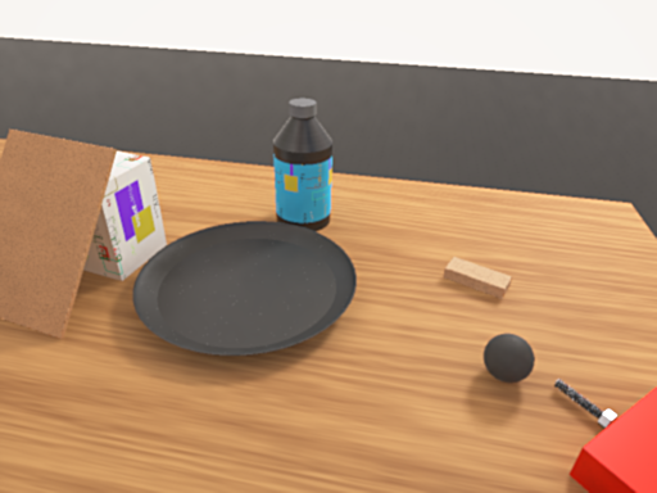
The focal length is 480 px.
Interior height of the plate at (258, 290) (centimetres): 1.2
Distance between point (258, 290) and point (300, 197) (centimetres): 13.4
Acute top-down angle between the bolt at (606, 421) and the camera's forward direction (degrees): 35
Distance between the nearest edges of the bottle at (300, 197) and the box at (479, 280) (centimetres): 16.2
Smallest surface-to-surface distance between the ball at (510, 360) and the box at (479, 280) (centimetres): 8.5
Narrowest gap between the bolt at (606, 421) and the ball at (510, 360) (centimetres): 2.1
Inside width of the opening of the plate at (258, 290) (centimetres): 21.8
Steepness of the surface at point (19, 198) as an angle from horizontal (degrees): 51
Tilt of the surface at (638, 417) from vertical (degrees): 90
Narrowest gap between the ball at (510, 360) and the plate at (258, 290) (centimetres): 12.5
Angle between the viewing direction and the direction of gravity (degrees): 57
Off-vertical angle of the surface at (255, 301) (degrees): 90
